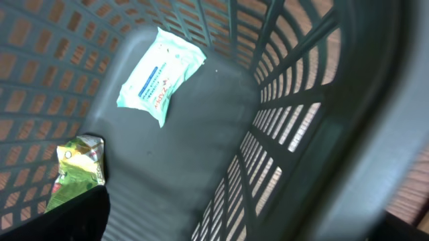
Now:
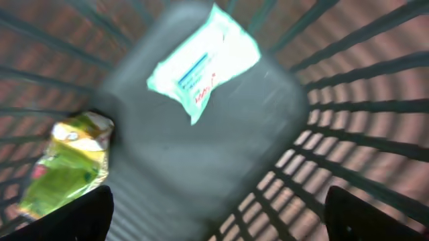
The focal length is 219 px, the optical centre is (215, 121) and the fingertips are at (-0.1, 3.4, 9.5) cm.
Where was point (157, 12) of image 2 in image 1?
[113, 46]
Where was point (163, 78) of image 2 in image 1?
[129, 96]
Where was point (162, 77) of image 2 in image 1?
[128, 95]
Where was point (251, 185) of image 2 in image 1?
[224, 171]
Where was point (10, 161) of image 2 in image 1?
[32, 183]
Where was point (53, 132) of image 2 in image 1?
[57, 156]
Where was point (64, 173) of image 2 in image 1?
[73, 186]
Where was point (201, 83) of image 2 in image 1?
[156, 91]
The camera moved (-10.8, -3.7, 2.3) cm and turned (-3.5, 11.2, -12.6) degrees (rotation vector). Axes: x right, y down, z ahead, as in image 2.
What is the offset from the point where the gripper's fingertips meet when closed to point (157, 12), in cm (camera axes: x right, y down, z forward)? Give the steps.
Match in image 1: (113, 46)
Lens distortion: small
With the camera's turn undone = (113, 46) rotated by (3.5, -11.2, 12.6) degrees = (76, -8)
Disparity in x = 76 - 157 = -81 px
Pixels from centre = 76 - 215 = -139 px
Depth = (focal length * move right - pixels from centre * move ahead) / disparity = (219 * (-10.8) - (-139) * 2.3) / (-81) = (-2365.2 - (-319.7)) / (-81) = -2045.5 / (-81) = 25.3 cm
Right of the camera = (x - centre x) * depth / focal length = (157 - 215) * 25.3 / 219 = -6.7 cm
Down from the camera = (y - centre y) * depth / focal length = (12 - 121) * 25.3 / 219 = -12.6 cm
Offset = (right, down, depth) - fingertips = (-6.7, -12.6, 25.3) - (-0.1, 3.4, 9.5) = (-6.6, -16.0, 15.8) cm
Between the fingers? no
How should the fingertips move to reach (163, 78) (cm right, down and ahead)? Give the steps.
Match in image 1: (129, 96)
Lens distortion: small
With the camera's turn undone = (129, 96) rotated by (3.5, -11.2, 12.6) degrees = (84, 54)
Disparity in x = 84 - 163 = -79 px
Pixels from centre = 84 - 215 = -131 px
Depth = (focal length * move right - pixels from centre * move ahead) / disparity = (219 * (-10.8) - (-131) * 2.3) / (-79) = (-2365.2 - (-301.3)) / (-79) = -2063.9 / (-79) = 26.1 cm
Right of the camera = (x - centre x) * depth / focal length = (163 - 215) * 26.1 / 219 = -6.2 cm
Down from the camera = (y - centre y) * depth / focal length = (78 - 121) * 26.1 / 219 = -5.1 cm
Offset = (right, down, depth) - fingertips = (-6.2, -5.1, 26.1) - (-0.1, 3.4, 9.5) = (-6.1, -8.5, 16.6) cm
Between the fingers? no
